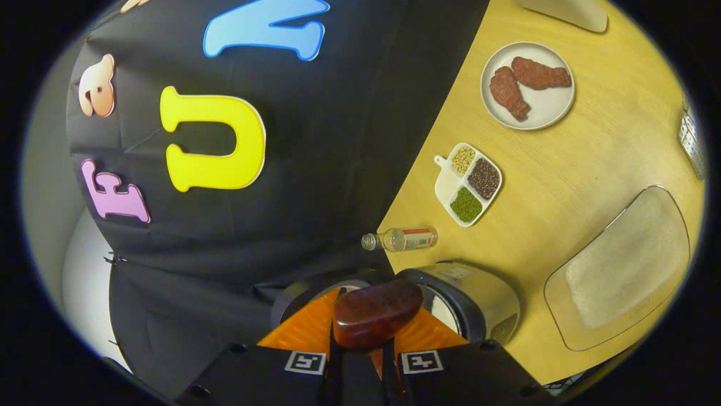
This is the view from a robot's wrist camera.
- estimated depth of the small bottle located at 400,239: 51.5 centimetres.
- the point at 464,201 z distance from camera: 47.7 centimetres.
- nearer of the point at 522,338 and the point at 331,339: The point at 331,339.
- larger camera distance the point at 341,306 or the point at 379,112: The point at 379,112.
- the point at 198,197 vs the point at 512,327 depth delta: 32.8 centimetres.
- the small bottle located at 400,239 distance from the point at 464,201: 17.5 centimetres.
